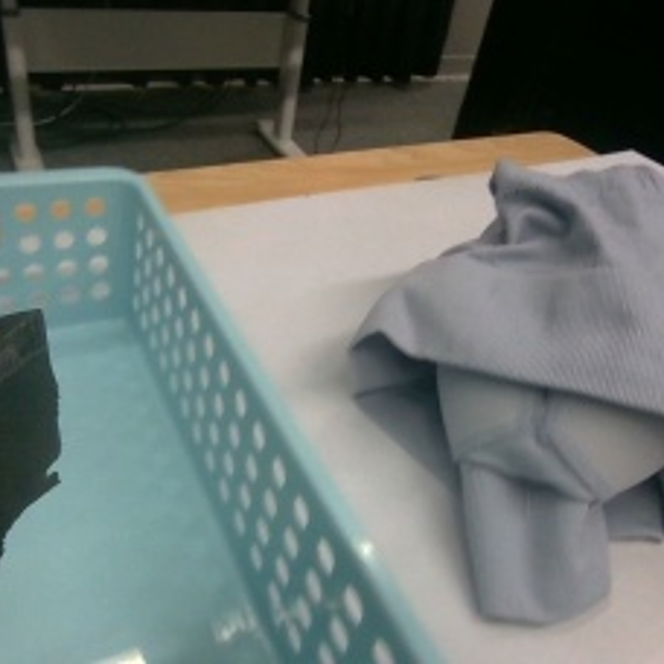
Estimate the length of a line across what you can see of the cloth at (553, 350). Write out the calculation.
True span ≈ 16.0 cm
Endpoints: (484, 230), (661, 538)
Span in the image = √((661 − 484)² + (538 − 230)²) = 355 px
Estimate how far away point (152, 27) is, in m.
1.689
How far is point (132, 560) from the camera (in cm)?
23.4
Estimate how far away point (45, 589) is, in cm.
22.3
